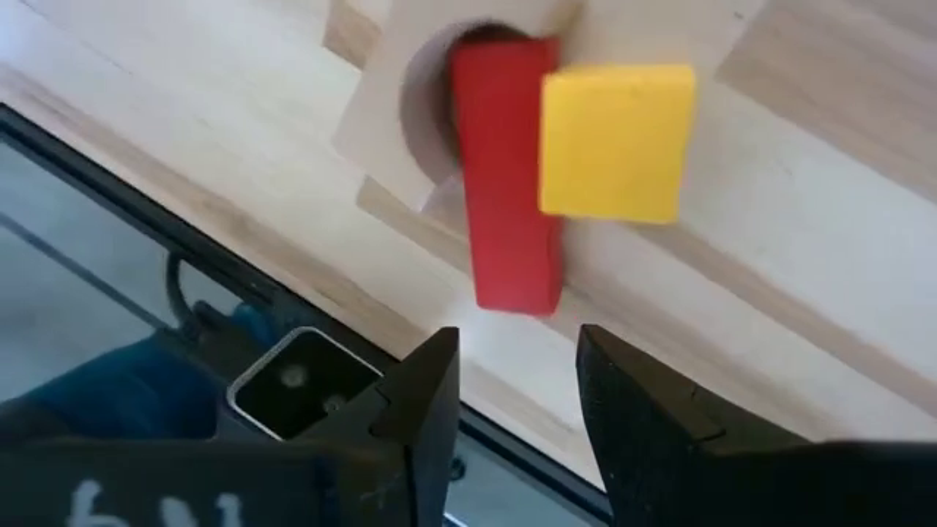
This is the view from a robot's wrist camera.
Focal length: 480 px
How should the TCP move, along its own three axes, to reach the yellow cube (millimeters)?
right 18, up 50, forward 3

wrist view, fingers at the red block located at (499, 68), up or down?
up

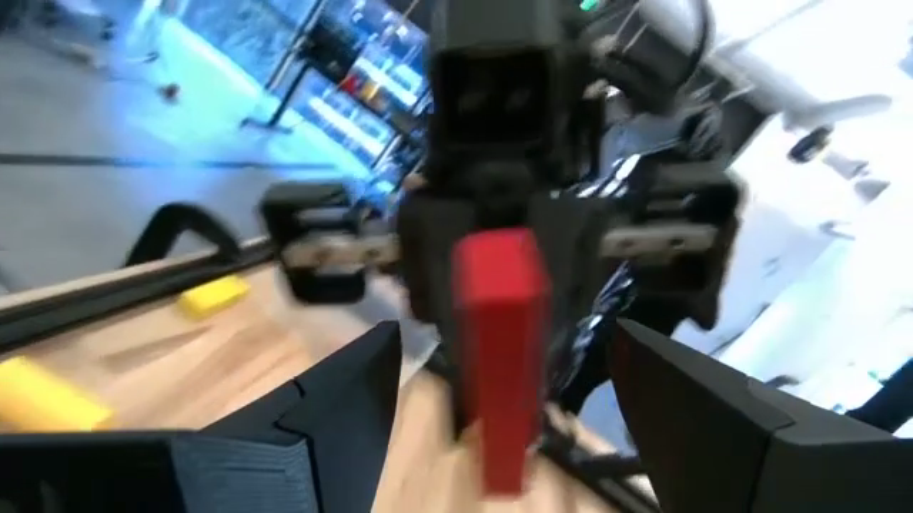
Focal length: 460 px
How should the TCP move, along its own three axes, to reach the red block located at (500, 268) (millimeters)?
left 1, up 19, back 1

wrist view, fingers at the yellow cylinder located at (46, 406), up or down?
down

